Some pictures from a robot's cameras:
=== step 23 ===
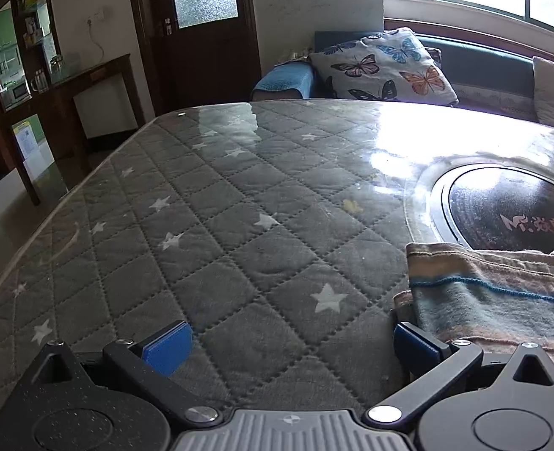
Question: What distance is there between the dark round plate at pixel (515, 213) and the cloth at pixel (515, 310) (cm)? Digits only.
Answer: 16.2

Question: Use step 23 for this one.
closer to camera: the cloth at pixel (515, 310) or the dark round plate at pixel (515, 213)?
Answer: cloth

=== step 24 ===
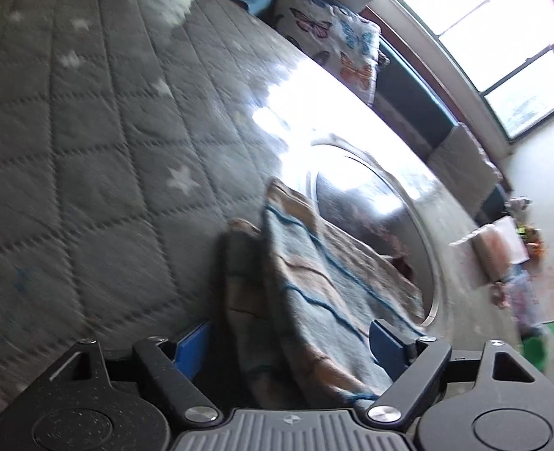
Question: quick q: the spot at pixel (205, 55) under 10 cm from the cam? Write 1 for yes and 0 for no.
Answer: 0

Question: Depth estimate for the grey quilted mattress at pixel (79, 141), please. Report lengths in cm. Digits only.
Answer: 16.9

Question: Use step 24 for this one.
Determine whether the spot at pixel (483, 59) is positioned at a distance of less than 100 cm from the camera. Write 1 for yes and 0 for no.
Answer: 0

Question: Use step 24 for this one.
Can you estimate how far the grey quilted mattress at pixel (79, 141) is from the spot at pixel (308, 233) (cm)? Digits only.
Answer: 16.4

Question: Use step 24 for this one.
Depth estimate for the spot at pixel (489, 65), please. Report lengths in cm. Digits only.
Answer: 207.7

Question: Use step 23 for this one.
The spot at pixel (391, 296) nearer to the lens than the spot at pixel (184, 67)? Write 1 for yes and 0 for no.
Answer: 1

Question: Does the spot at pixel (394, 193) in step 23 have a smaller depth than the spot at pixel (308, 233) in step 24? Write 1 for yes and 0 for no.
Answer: 0

